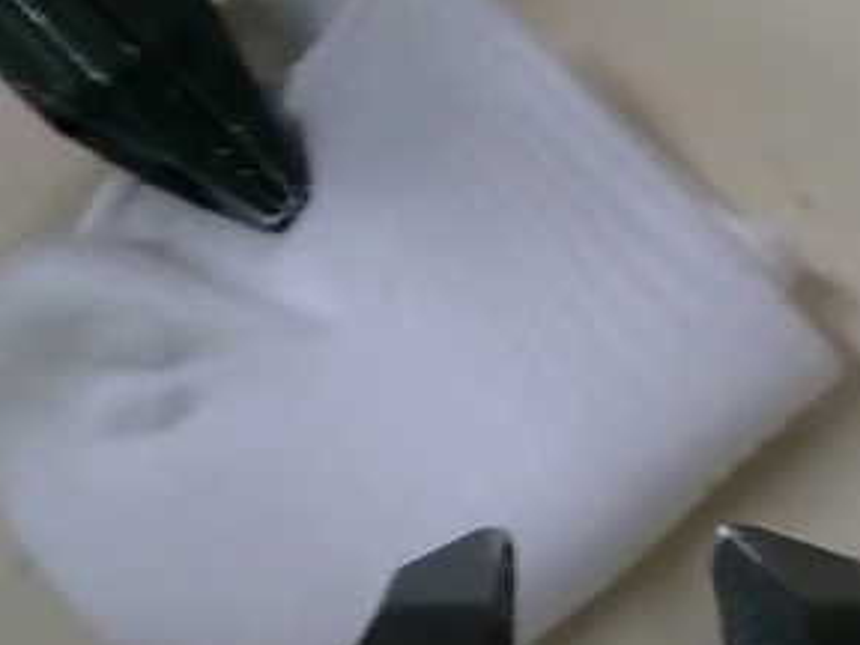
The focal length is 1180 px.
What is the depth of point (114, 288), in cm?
16.5
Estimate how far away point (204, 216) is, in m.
0.18
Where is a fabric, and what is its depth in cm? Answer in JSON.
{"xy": [512, 329], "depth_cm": 14.3}
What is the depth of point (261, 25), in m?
0.19
